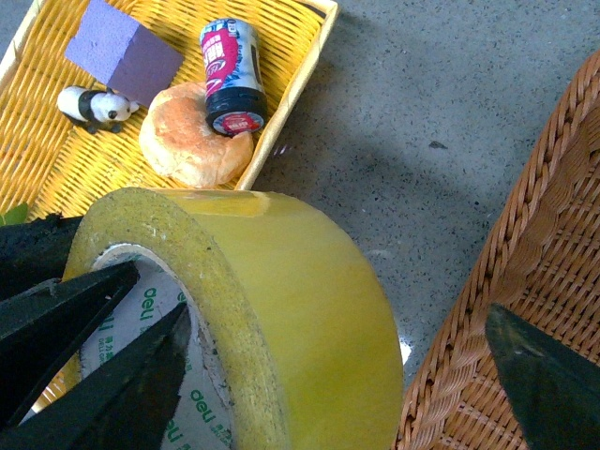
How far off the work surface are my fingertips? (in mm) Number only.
190
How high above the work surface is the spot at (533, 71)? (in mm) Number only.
0
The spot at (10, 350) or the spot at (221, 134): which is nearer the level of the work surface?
spot at (221, 134)
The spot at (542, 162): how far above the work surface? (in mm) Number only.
67
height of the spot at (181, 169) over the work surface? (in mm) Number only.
50
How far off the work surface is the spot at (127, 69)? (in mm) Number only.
57
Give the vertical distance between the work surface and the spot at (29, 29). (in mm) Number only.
65
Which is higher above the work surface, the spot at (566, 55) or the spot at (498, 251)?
spot at (498, 251)
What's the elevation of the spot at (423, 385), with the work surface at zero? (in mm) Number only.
65
